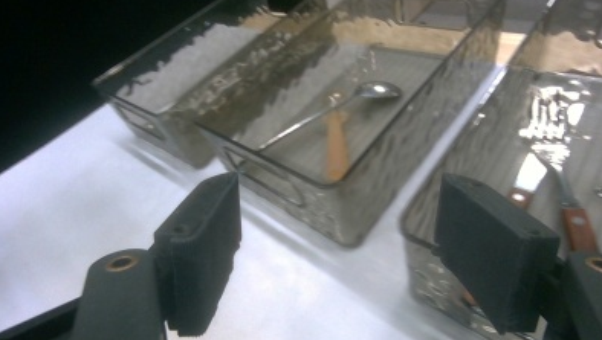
the spoon at <375, 89> distance from point <355, 14>: 10.2 cm
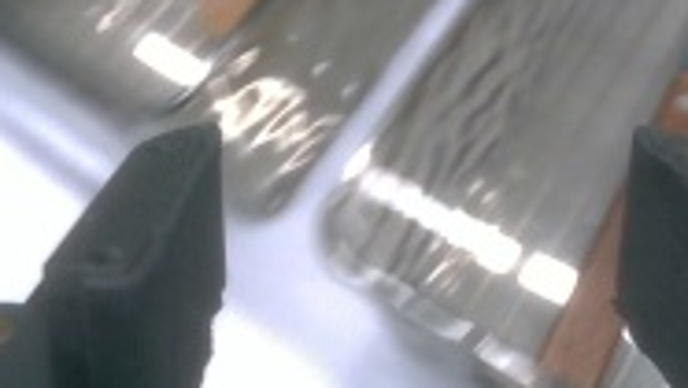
point <316, 386> distance from point <493, 253>: 6.0 cm
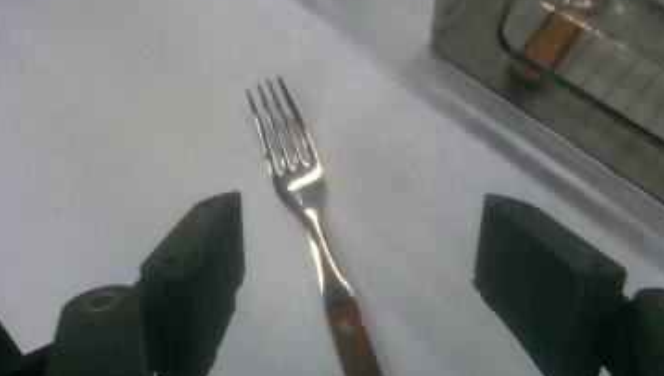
point <525, 87> distance from the fork at <303, 193>: 10.6 cm
